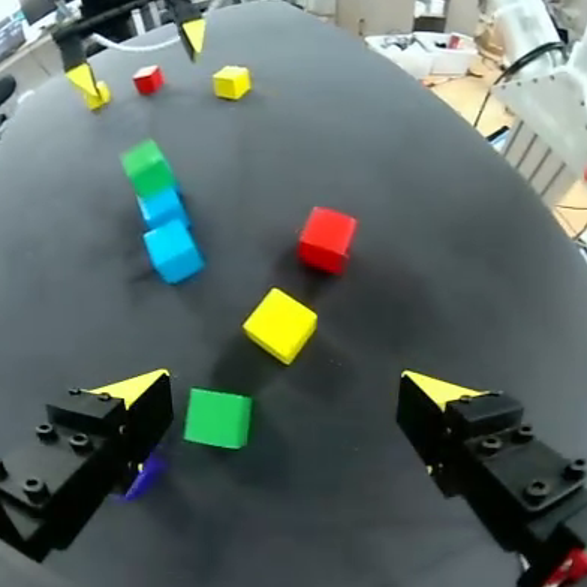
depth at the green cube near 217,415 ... 6.1 inches
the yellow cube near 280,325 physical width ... 1.4 inches
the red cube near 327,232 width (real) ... 1.3 inches
